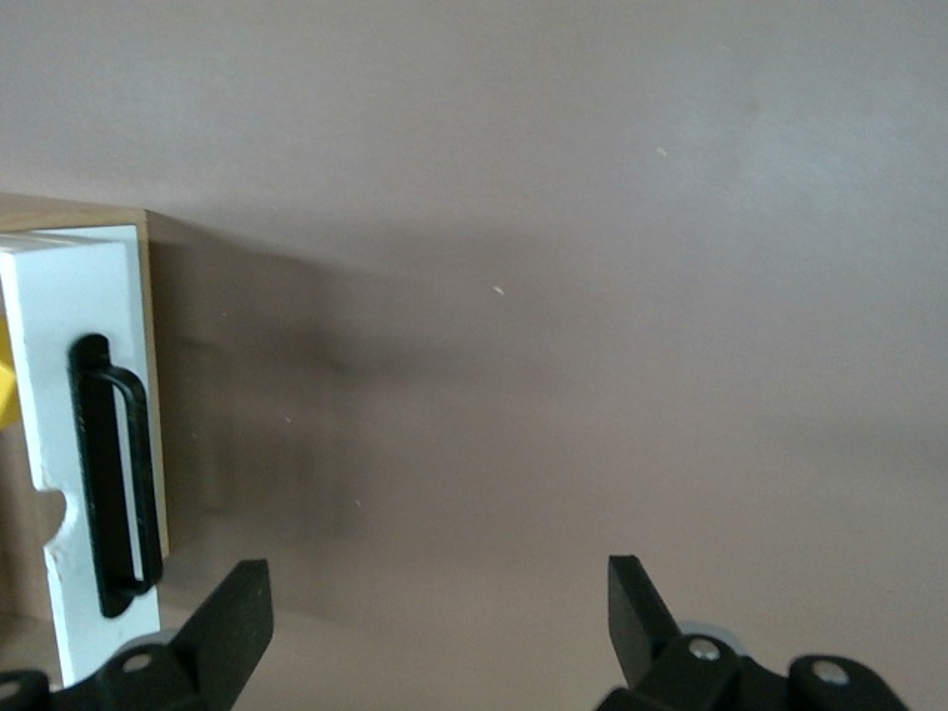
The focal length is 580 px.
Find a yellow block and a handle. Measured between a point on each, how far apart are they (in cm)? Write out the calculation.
Yellow block: pixel (8, 399), depth ≈ 36.4 cm
Handle: pixel (97, 378), depth ≈ 34.6 cm
Offset across the image ≈ 7.1 cm
Depth offset = 36.4 - 34.6 = 1.8 cm
Straight-line distance = √(offset across the image² + depth offset²) = √(7.1² + 1.8²) = 7.3 cm
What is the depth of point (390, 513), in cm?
52.4
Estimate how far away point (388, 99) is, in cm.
42.9
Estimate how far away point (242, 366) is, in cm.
51.1
